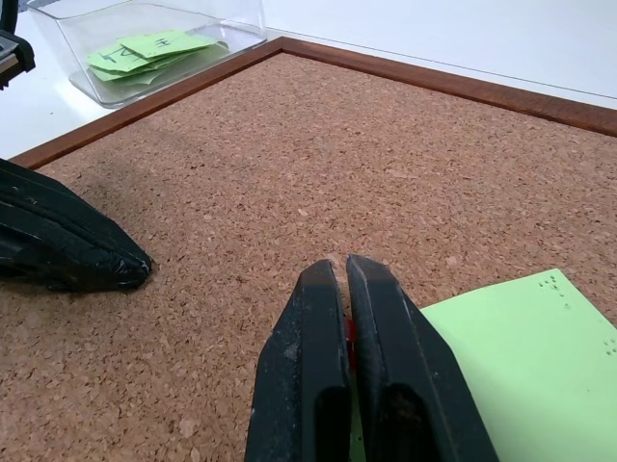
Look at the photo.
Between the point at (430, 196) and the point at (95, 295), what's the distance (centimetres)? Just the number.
11.7

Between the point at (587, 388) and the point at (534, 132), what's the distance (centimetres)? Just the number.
11.1

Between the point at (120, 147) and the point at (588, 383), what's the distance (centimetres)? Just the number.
20.1

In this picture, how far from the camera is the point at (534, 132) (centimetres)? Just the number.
15.7

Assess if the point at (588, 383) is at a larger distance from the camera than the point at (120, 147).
No.

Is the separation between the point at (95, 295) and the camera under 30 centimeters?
Yes.

